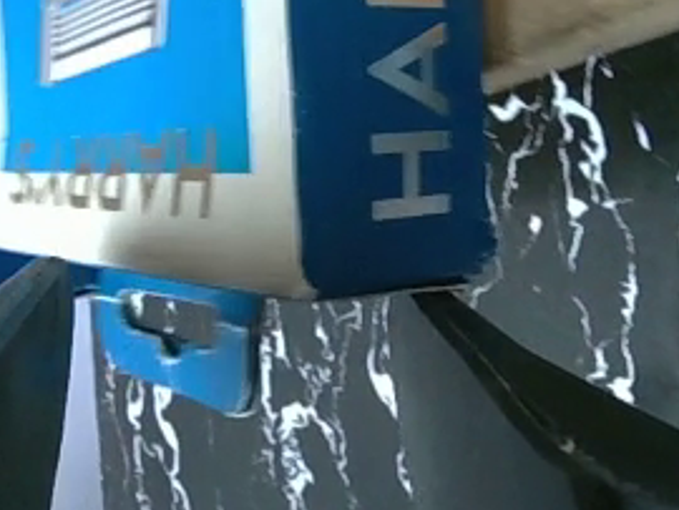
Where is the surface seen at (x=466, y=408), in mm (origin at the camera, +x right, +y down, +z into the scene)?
(12, 15, 102)

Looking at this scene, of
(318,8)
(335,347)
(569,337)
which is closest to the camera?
(318,8)

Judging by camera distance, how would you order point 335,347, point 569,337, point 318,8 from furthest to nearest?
point 335,347 > point 569,337 > point 318,8

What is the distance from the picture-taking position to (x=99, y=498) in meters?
0.736

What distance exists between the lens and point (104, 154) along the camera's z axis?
6.16 inches

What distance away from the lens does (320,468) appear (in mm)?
528

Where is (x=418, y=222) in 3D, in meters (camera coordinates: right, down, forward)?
(0.010, -0.004, 0.126)

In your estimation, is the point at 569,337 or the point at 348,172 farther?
the point at 569,337

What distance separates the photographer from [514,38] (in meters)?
0.134

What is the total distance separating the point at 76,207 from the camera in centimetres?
16.5

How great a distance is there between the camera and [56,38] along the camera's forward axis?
169mm

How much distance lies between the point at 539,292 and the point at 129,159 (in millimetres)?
282

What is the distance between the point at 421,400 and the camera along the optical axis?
4.99 inches

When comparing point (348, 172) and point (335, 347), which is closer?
point (348, 172)

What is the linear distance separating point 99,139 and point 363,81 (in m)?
0.056

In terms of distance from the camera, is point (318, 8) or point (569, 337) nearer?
point (318, 8)

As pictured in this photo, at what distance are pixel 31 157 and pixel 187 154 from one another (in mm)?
57

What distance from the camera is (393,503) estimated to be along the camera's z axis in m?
0.487

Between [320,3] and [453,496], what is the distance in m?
0.058

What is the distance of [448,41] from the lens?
0.126m

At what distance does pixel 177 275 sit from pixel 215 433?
0.477 meters

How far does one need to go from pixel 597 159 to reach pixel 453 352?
0.937 feet

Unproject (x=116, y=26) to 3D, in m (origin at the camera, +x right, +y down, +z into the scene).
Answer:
(-0.035, -0.036, 0.150)
